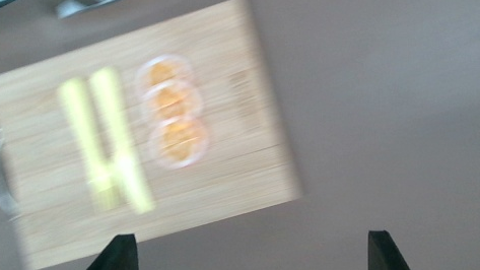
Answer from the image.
What's the lateral misalignment of the cutting board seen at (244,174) relative to the jaws?
=> Left: 1.1 in
If we only count the gripper's forward direction, how far is the cutting board from the fingertips?
=> 10.9 in
